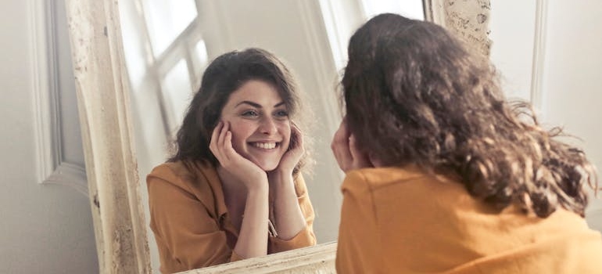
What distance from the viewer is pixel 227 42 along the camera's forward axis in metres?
1.33

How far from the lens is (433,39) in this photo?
101 centimetres

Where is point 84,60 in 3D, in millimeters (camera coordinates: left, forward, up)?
(410, 1249, 144)

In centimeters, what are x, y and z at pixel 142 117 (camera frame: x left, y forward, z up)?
(31, 128, 4)

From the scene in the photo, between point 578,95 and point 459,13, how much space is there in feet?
2.10

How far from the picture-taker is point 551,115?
1.98m

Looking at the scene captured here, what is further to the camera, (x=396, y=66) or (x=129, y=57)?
(x=129, y=57)

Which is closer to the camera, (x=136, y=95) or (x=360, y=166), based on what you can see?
(x=360, y=166)

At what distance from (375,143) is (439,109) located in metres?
0.10

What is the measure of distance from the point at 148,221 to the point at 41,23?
1.53 feet

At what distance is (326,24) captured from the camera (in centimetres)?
141

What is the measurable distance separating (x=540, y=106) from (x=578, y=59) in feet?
0.62

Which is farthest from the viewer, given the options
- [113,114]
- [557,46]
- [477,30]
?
[557,46]

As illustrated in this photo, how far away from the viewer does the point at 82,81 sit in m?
1.24

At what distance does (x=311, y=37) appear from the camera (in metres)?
1.40

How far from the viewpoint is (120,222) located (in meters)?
1.23

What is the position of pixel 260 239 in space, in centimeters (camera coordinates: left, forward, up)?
(8, 128, -20)

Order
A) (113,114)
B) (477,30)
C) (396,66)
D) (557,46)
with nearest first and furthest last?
1. (396,66)
2. (113,114)
3. (477,30)
4. (557,46)

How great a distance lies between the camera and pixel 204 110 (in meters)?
1.29

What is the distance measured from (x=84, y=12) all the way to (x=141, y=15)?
108 mm

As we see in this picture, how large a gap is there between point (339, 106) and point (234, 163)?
0.23 m

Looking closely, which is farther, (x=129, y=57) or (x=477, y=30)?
(x=477, y=30)

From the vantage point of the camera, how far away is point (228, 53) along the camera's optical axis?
52.1 inches
